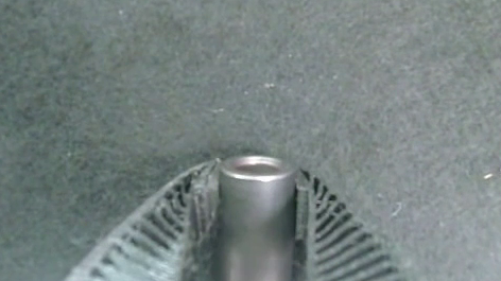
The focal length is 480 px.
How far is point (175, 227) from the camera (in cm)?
9.9
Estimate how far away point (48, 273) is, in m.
0.13
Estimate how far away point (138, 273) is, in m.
0.09
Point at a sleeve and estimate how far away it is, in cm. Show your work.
Pixel: (255, 245)
Edges: (222, 238), (294, 238)
Size in pixels = 294 - 222 = 72 px
Actual size: about 1.7 cm
Distance = focal length * actual size / size in pixels = 480 * 1.7 / 72 = 11.3 cm
